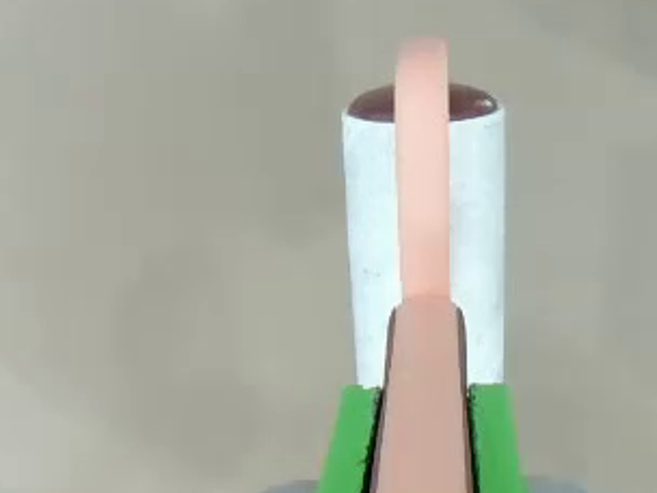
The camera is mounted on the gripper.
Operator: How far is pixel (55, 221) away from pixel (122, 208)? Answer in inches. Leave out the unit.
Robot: 1.7
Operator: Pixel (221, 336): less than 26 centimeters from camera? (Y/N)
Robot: N.
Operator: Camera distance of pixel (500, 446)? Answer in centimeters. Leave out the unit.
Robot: 12.4
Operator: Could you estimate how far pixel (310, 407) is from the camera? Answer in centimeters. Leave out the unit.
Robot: 42.4
